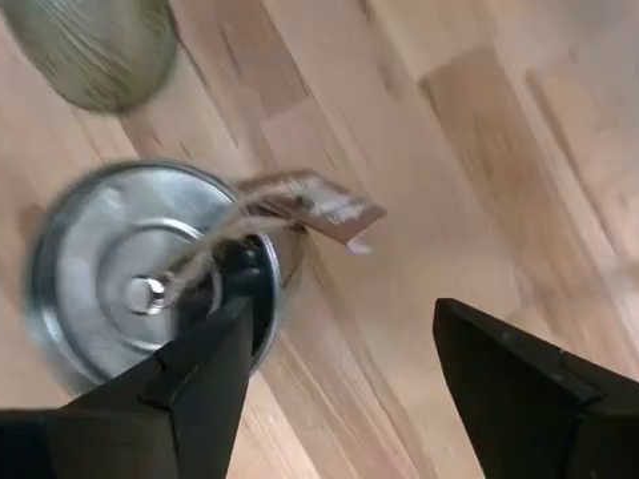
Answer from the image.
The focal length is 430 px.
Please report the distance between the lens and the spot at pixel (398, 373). 8.4 inches.
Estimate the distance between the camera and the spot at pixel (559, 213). 8.1 inches.
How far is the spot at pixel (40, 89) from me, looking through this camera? 8.4 inches.
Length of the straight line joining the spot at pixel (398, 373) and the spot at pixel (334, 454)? 2.1 inches.
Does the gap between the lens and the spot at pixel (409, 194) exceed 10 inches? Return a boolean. False
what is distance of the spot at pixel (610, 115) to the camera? 7.9 inches.
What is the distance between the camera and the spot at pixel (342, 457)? 8.5 inches.
